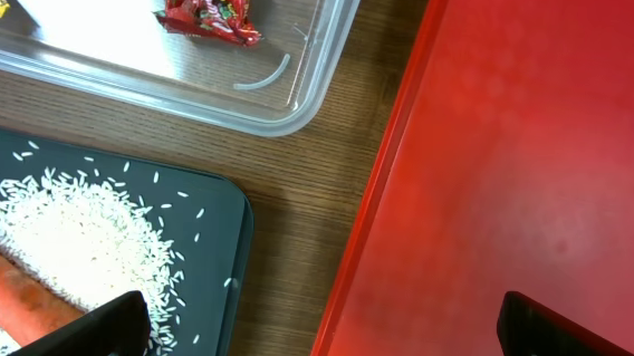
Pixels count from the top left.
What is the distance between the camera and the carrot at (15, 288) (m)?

0.213 m.

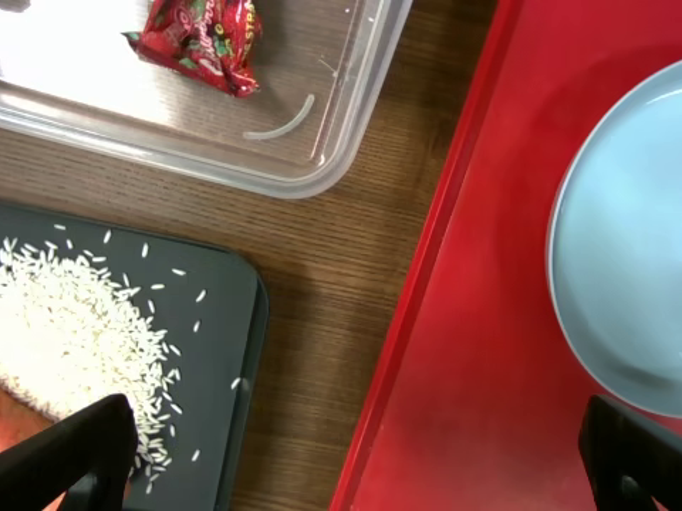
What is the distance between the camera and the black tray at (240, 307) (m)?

0.234 m.

